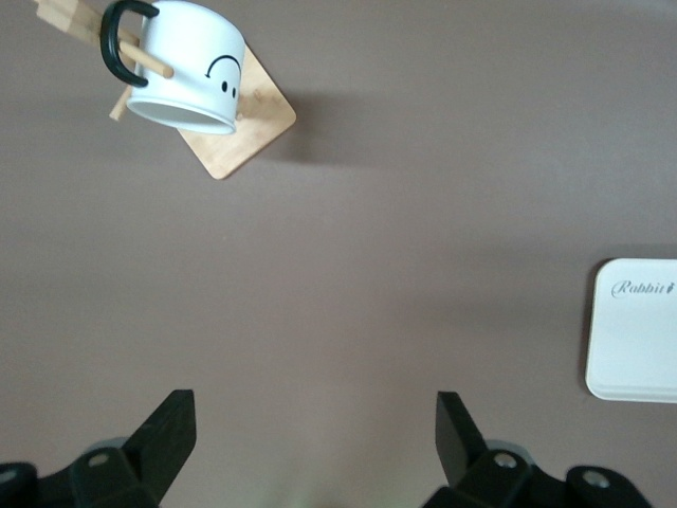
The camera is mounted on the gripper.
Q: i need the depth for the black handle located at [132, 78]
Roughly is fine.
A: Its depth is about 33 cm.
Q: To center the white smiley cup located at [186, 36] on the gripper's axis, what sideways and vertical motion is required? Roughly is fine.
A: To line the gripper up with the white smiley cup located at [186, 36] in its own frame, it should move 12 cm left and 23 cm up.
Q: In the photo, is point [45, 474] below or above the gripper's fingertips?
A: In the photo, point [45, 474] is below the gripper's fingertips.
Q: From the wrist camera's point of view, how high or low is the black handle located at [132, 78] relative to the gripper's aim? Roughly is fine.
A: Offset is 19 cm up.
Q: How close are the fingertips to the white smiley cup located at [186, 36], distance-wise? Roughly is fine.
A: About 32 cm from the white smiley cup located at [186, 36].
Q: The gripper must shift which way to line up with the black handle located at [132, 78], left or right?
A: It's left for the black handle located at [132, 78].
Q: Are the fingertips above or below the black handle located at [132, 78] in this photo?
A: In the photo, the fingertips are below the black handle located at [132, 78].
